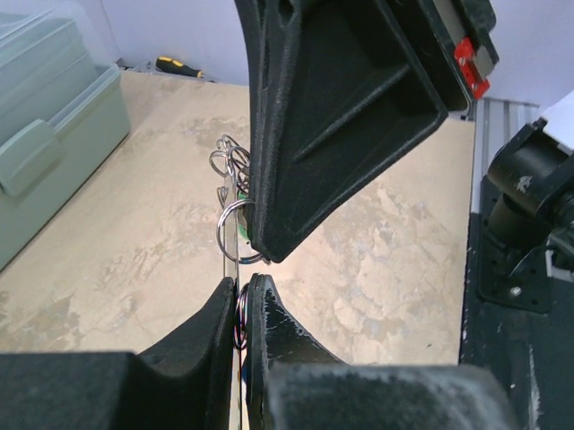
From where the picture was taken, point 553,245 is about 44.7 cm away.
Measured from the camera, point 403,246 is 48.2 cm away.
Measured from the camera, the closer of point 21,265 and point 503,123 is point 21,265.
